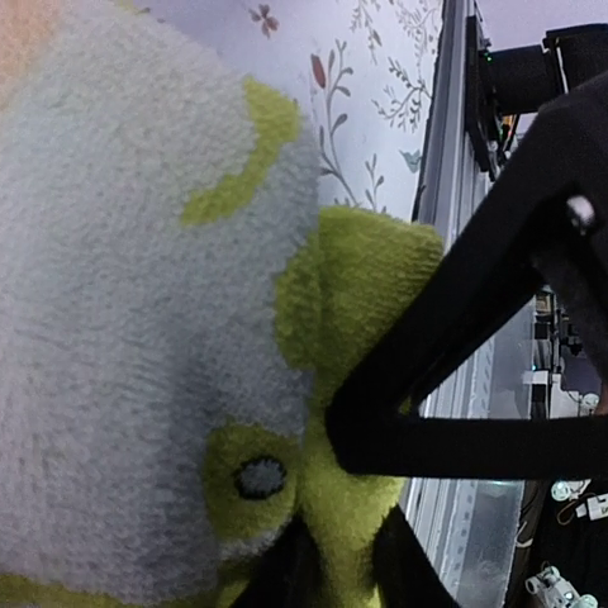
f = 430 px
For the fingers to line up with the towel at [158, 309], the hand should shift 2.5 cm left.
